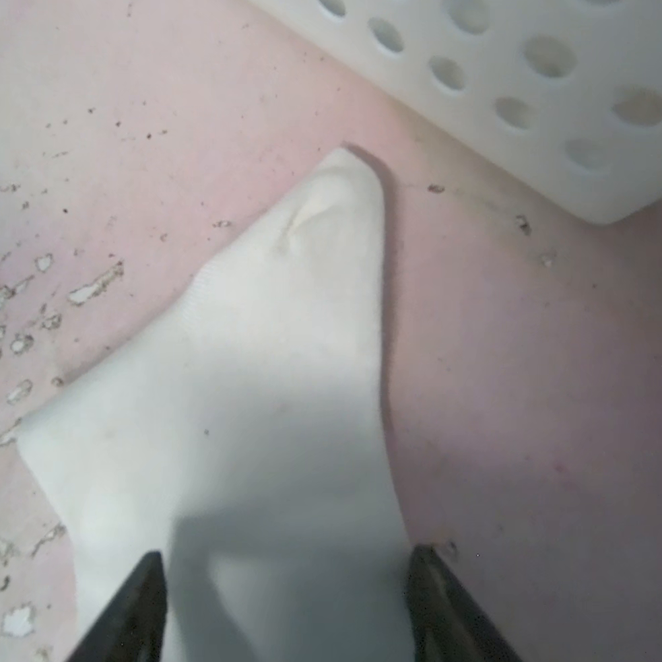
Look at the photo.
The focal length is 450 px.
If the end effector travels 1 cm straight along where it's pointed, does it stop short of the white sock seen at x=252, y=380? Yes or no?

Yes

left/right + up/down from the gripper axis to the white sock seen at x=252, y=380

Left: 0.6 cm, up: 2.5 cm

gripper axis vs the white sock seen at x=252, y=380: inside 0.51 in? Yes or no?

No

